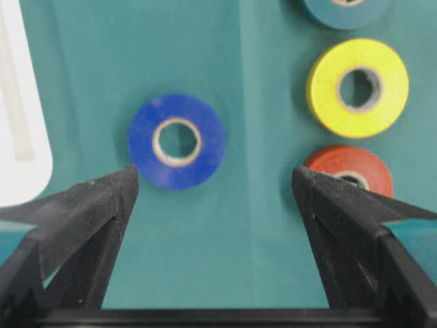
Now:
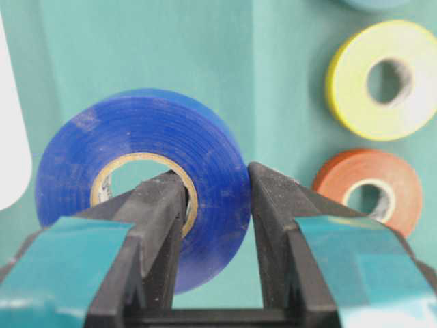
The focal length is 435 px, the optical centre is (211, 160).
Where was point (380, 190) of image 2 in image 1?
[356, 181]
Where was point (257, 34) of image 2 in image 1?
[245, 49]
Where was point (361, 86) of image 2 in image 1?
[336, 92]
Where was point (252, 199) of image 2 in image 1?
moved
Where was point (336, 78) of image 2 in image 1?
[315, 85]
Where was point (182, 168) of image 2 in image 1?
moved
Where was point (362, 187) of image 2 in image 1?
[340, 179]
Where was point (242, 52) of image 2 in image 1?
[233, 65]
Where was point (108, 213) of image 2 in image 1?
on the gripper
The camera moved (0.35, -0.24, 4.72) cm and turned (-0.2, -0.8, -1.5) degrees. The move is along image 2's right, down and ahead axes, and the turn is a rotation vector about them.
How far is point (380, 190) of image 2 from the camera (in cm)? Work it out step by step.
In image 1: (356, 181)
Lens distortion: small
With the camera's turn undone = (356, 181) rotated by (0.2, 0.8, 1.5) degrees = (362, 183)
Disparity in x = 362 - 380 = -18 px
Pixels from centre = 362 - 211 = 151 px
Depth = (focal length · move right - pixels from centre · move ahead) / disparity = (435 · 0.35 - 151 · 4.72) / (-18) = (152.25 - 712.72) / (-18) = -560.47 / (-18) = 31.1 cm
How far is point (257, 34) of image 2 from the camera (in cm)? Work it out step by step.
In image 1: (245, 49)
Lens distortion: small
With the camera's turn undone = (245, 49) rotated by (0.2, 0.8, 1.5) degrees = (254, 48)
Disparity in y = 48 - 34 = 14 px
Pixels from centre = 48 - 160 = -112 px
Depth = (focal length · move down - pixels from centre · move ahead) / disparity = (435 · (-0.24) - (-112) · 4.72) / 14 = (-104.4 - (-528.64)) / 14 = 424.24 / 14 = 30.3 cm
